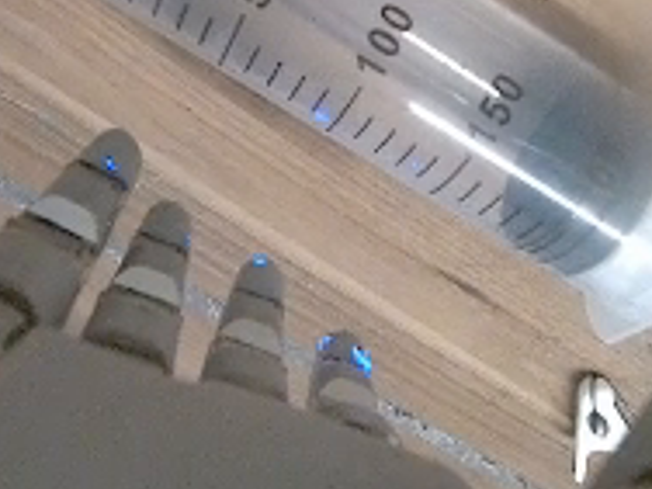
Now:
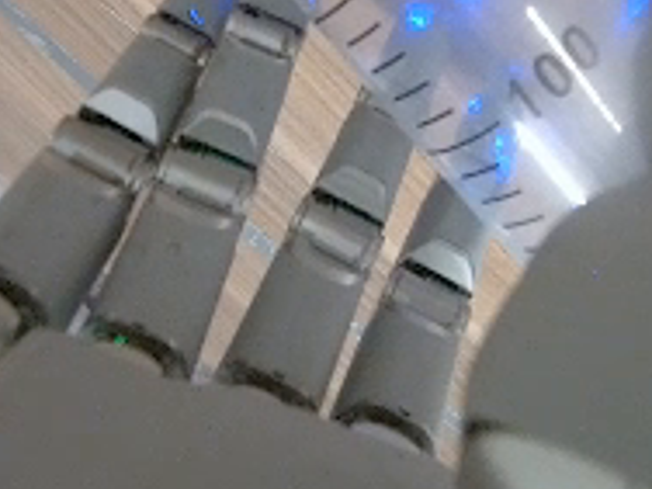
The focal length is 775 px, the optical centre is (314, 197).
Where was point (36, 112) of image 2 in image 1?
out of view
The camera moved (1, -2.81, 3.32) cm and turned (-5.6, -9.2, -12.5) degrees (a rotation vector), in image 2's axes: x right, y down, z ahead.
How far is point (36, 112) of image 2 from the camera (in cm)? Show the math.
In image 1: out of view, so can't triangulate
Depth by eye ≈ 40.6 cm
